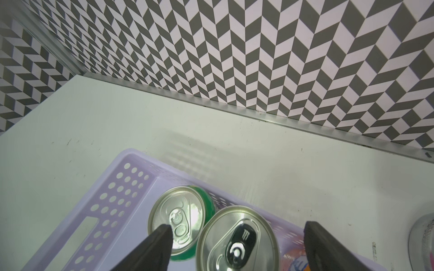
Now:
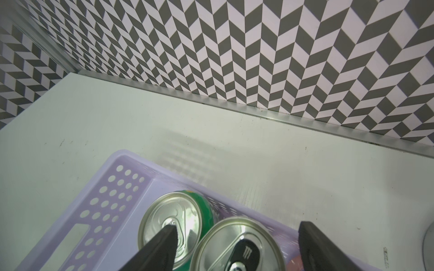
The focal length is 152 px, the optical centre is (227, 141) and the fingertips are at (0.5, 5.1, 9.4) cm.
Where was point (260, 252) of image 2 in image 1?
[257, 235]
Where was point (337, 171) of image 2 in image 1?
[331, 171]
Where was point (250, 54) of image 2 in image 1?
[250, 61]
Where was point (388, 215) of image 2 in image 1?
[377, 212]
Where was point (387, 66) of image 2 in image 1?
[375, 74]
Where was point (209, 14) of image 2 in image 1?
[212, 24]
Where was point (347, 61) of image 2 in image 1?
[339, 69]
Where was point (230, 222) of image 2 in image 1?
[231, 210]
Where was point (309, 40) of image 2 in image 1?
[304, 49]
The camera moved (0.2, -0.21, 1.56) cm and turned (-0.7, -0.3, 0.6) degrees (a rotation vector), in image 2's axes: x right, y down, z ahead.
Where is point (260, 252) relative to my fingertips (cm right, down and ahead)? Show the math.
In image 1: (257, 235)
Lens distortion: small
Corrected for the turn = (257, 235) rotated by (0.7, 0.3, -0.6) degrees = (259, 232)
Shift in y = 232 - 252 = -20 px
Pixels from centre = 232 - 141 = 91 px
Depth = (focal length * move down - pixels from centre * move ahead) / shift = (152 * (-0.21) - 91 * 1.56) / (-20) = (-31.92 - 141.96) / (-20) = -173.88 / (-20) = 8.7 cm
Right of the camera: about 1.9 cm
Down from the camera: about 5.9 cm
Offset = (right, down, depth) - fingertips = (1.9, 5.9, 8.7) - (0.5, 5.1, 9.4) = (1.4, 0.8, -0.7) cm
If I closed now, would that point be between the fingertips? yes
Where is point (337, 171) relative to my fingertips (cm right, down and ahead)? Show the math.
In image 1: (331, 171)
Lens distortion: small
Corrected for the turn = (331, 171) rotated by (0.7, 0.3, -0.6) degrees = (332, 168)
Shift in x = 332 - 337 = -5 px, too small to triangulate
Depth: about 25.9 cm
Right of the camera: about 18.6 cm
Down from the camera: about 4.7 cm
Offset = (right, down, depth) - fingertips = (18.6, 4.7, 25.9) - (0.5, 5.1, 9.4) = (18.1, -0.4, 16.5) cm
If I closed now, would that point be between the fingertips? no
